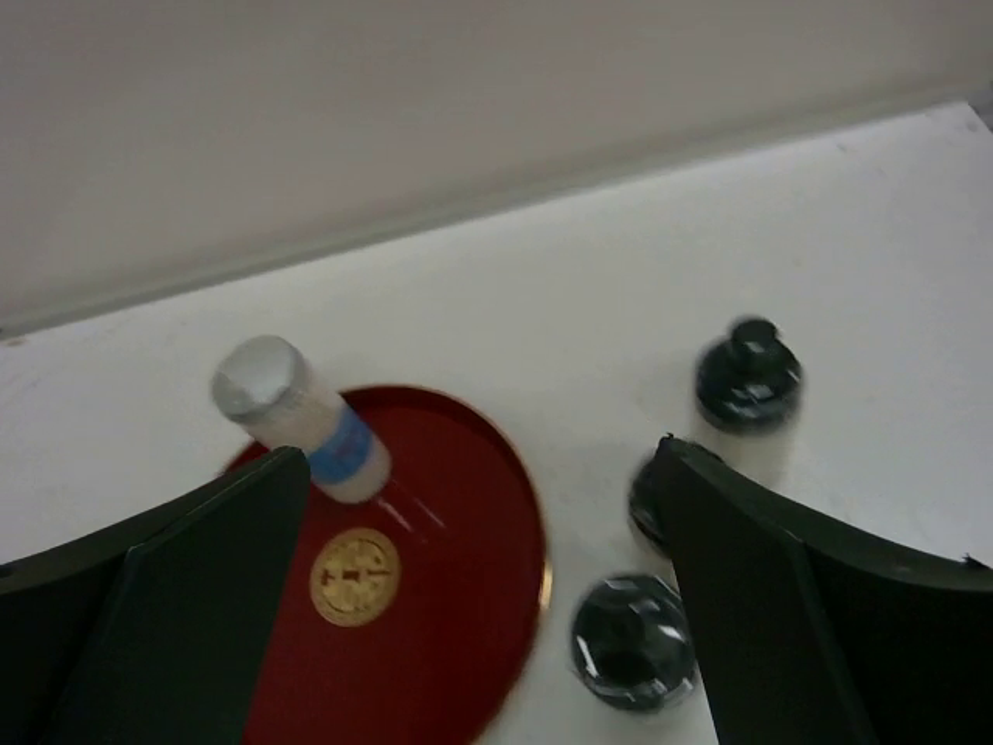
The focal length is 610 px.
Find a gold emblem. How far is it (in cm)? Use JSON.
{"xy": [357, 570], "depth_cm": 44.4}
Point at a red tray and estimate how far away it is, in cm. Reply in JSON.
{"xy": [419, 589], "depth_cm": 42.5}
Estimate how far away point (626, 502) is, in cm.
42.3
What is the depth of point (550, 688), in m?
0.374
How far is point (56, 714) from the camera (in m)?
0.069
